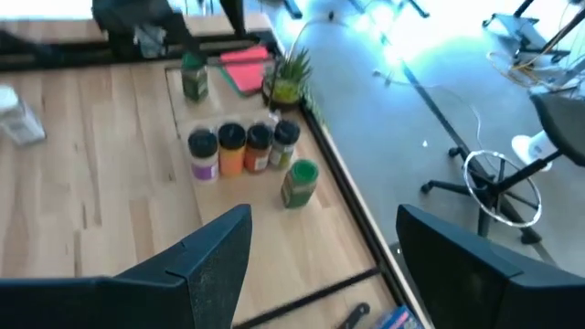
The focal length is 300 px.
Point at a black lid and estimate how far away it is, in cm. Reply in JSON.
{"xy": [232, 132], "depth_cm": 47.5}
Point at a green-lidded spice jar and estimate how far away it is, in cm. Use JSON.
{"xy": [299, 184], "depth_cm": 47.1}
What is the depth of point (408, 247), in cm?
9.6
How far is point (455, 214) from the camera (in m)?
1.655
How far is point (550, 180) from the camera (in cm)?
197.8
